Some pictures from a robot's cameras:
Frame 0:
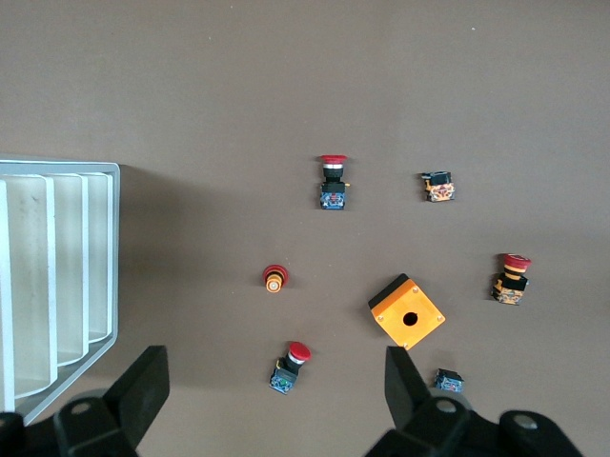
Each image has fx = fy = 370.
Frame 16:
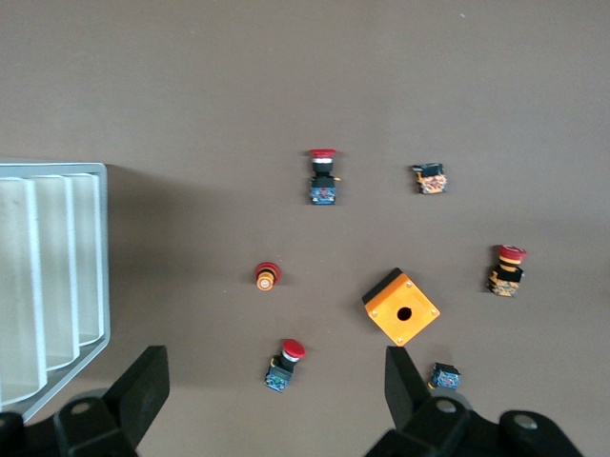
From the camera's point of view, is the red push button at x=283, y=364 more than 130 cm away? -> No
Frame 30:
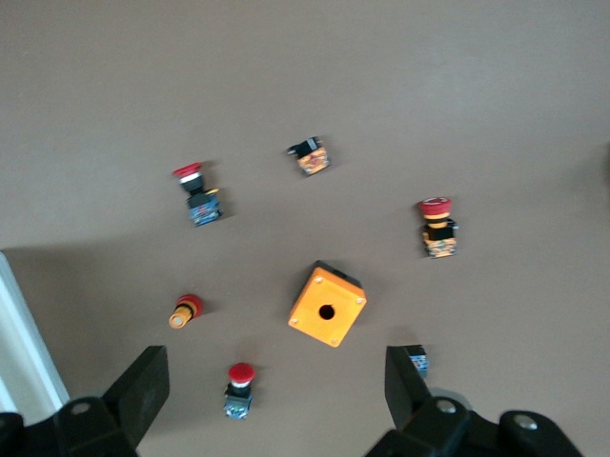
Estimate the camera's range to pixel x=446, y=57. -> 45.0 cm
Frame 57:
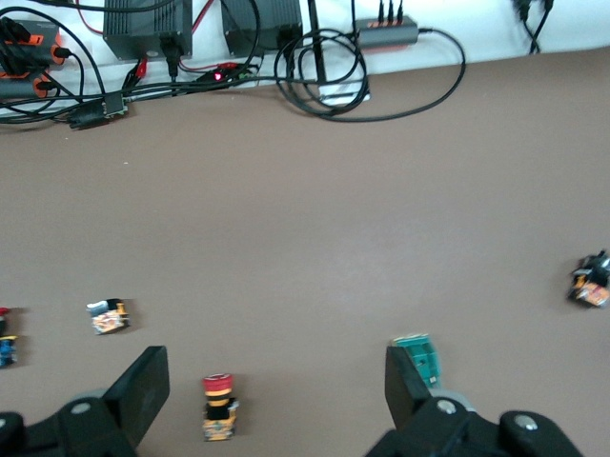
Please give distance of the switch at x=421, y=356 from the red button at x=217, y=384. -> 25.6 cm
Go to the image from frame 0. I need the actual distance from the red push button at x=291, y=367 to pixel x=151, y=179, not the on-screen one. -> 36.0 cm
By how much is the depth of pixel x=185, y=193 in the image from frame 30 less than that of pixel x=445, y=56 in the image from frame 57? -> 8.9 cm
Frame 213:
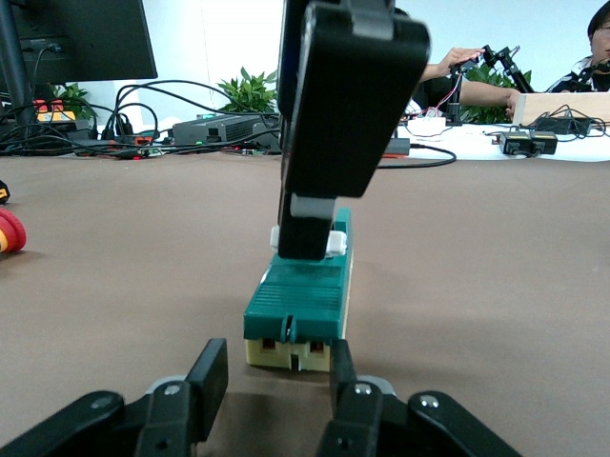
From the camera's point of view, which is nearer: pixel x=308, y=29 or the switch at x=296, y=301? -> Pixel x=308, y=29
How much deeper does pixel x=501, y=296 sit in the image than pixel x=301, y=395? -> 6.8 cm
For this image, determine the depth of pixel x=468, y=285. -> 23.8 cm
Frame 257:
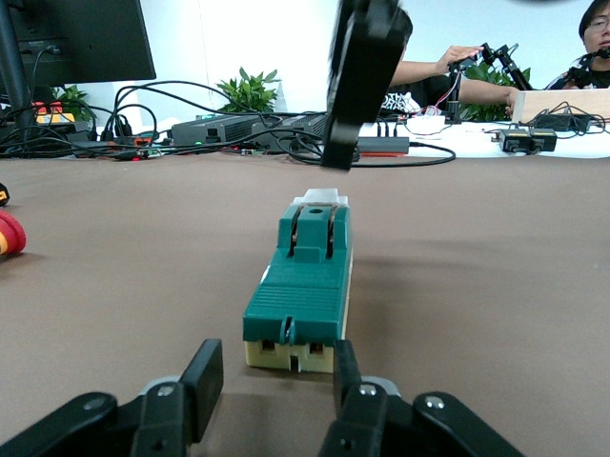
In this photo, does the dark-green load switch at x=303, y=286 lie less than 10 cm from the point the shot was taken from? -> No
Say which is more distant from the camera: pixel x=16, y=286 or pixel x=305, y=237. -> Pixel x=16, y=286
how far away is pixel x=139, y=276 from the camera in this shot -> 26.3 cm
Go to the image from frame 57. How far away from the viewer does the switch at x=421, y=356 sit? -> 45.3 cm
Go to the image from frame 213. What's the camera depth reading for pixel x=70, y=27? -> 79.4 cm
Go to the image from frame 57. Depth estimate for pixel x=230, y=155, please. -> 55.8 cm
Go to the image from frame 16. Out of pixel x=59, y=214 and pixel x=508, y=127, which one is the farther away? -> Pixel x=508, y=127
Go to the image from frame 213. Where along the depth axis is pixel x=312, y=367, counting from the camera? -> 16.5 cm
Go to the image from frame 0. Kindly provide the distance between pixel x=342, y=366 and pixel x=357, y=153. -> 34.5 cm
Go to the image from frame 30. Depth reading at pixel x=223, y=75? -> 46.5 cm
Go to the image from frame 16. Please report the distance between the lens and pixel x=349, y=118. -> 53.0 cm
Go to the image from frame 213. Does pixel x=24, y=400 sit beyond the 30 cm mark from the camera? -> No
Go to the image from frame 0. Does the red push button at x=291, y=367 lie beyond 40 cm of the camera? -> Yes
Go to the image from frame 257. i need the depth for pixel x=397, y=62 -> 17.4 cm
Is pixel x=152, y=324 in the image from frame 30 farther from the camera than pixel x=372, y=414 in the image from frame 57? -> Yes
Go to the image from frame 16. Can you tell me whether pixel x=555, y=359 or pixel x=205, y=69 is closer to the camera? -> Pixel x=205, y=69
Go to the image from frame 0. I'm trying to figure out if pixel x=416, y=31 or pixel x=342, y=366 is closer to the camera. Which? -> Pixel x=416, y=31
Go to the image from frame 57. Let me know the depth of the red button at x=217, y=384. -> 46.2 cm
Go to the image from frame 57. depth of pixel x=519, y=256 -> 52.3 cm
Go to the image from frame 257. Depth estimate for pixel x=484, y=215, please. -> 35.7 cm
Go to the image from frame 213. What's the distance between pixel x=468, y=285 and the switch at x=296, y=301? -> 12.9 cm
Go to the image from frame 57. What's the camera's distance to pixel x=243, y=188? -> 54.8 cm
